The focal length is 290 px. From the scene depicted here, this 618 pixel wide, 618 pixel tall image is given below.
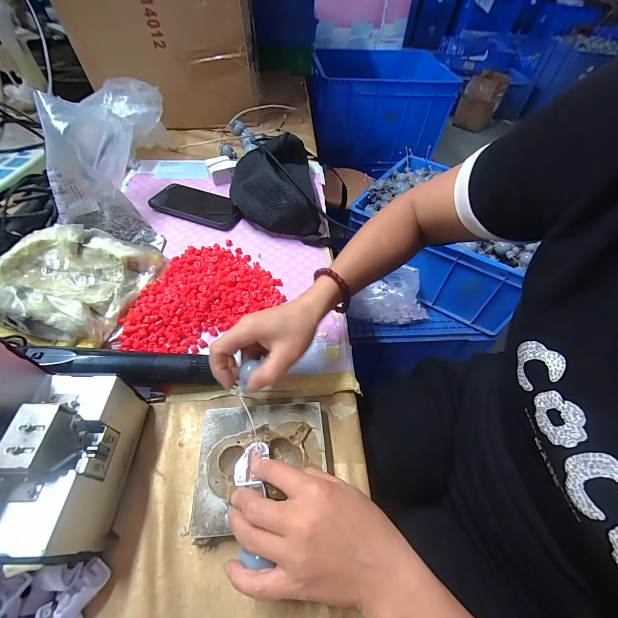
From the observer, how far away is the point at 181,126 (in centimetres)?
88.2

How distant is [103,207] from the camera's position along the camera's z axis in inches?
20.05

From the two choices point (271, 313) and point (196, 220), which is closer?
point (271, 313)

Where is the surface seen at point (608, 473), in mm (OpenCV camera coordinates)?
(169, 93, 165)

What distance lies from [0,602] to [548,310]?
42.1 centimetres

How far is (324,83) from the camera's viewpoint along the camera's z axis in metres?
1.297

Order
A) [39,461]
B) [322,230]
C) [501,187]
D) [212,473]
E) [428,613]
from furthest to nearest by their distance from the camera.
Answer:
[322,230]
[212,473]
[501,187]
[39,461]
[428,613]

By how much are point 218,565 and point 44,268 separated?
43.3cm

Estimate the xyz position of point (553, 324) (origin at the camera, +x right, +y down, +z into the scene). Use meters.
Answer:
(0.160, 0.010, 0.191)

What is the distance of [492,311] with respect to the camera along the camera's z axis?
82.6 cm

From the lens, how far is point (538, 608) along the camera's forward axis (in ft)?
0.894

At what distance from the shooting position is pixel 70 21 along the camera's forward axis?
0.689 m

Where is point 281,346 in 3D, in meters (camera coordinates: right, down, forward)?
(-0.025, 0.034, 0.262)

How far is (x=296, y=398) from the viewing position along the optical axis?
327 millimetres

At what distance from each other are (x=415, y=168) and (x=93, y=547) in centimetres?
121.6

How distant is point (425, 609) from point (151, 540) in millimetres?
217

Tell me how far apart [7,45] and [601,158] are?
1504mm

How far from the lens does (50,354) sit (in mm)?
288

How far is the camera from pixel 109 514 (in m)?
0.256

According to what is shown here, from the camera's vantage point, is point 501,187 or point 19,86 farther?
point 19,86

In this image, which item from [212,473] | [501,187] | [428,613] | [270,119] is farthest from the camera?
[270,119]

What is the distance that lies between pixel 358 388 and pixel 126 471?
0.793 feet

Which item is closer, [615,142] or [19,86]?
[615,142]
